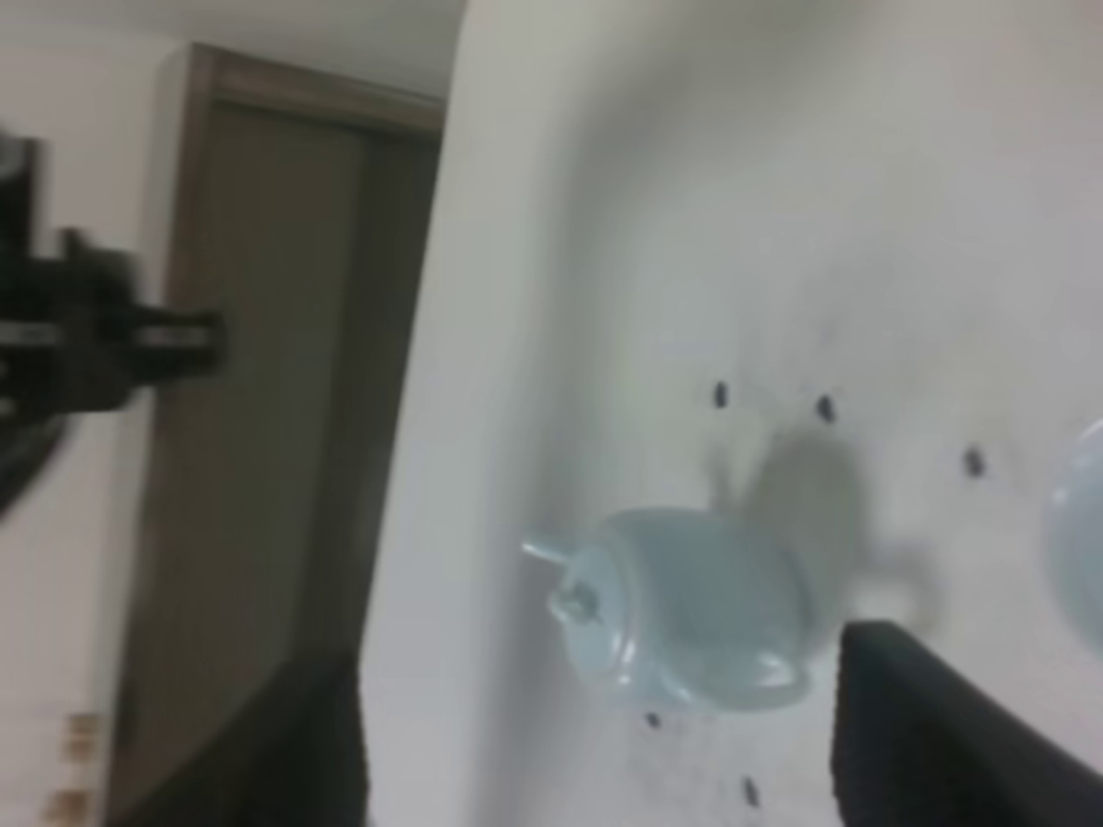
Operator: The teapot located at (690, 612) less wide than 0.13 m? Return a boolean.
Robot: true
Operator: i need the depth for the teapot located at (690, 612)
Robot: Roughly 0.344 m from the viewpoint.
